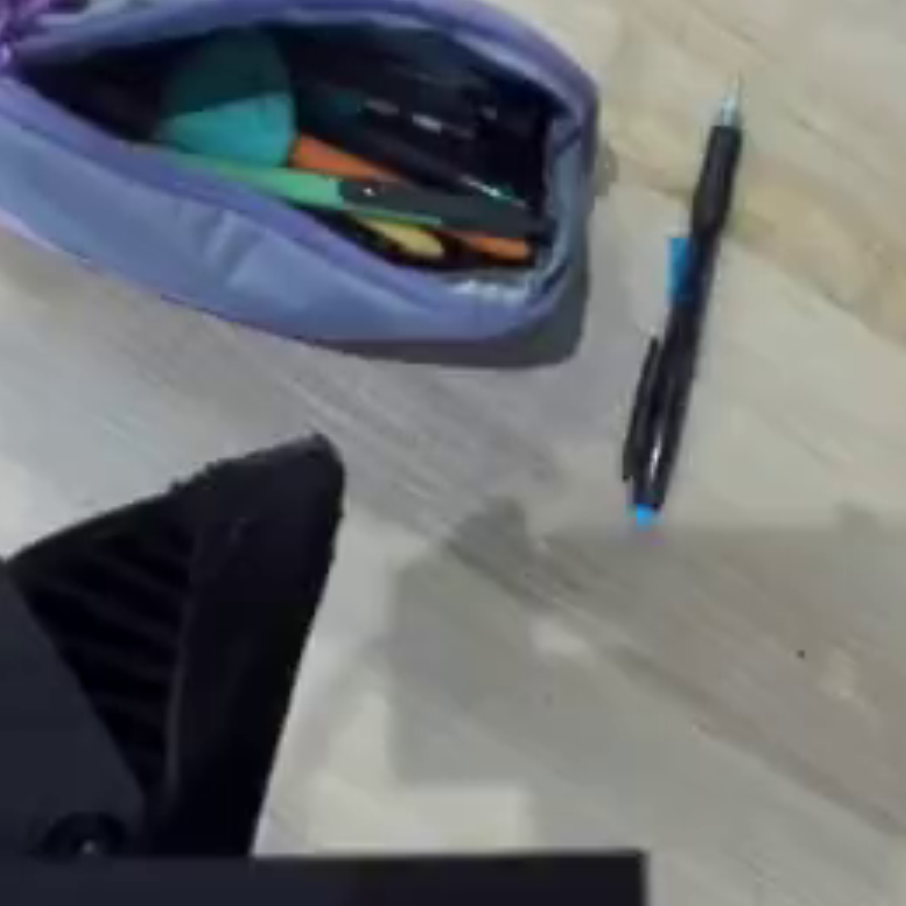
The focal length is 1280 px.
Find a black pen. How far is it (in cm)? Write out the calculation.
Location: (673, 351)
Endpoints: (634, 518), (735, 82)
Apparent span = sqrt((735 - 634)^2 + (518 - 82)^2) = 448 px
True span ≈ 14.8 cm
Distance from the camera = focal length * true span / apparent span = 1280 * 14.8 / 448 = 42.3 cm
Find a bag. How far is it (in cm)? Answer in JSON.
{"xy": [15, 61], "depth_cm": 31.7}
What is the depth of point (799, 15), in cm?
43.4
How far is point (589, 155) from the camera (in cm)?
36.3
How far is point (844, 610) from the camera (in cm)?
41.0
